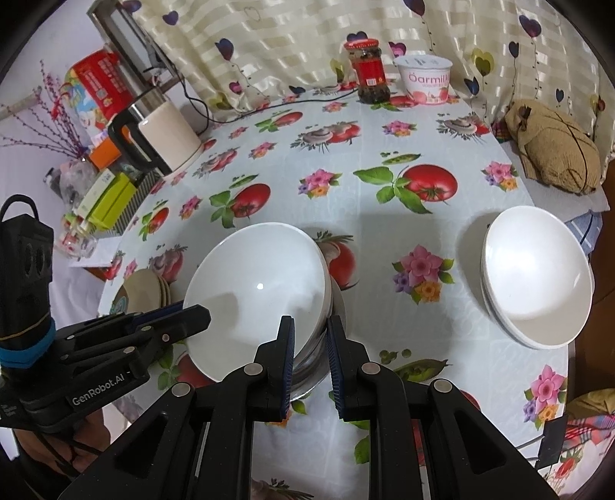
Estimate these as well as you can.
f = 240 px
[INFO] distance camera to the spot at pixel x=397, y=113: 34 cm.
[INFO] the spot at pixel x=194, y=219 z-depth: 36 cm.
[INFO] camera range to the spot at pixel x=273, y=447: 16 cm.
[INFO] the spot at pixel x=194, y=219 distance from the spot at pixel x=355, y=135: 30 cm.
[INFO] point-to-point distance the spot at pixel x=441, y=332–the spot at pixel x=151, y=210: 59 cm.
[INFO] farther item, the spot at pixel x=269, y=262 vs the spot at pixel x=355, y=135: The spot at pixel x=355, y=135.
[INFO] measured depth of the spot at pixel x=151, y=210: 46 cm.
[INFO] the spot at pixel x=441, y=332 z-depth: 16 cm.
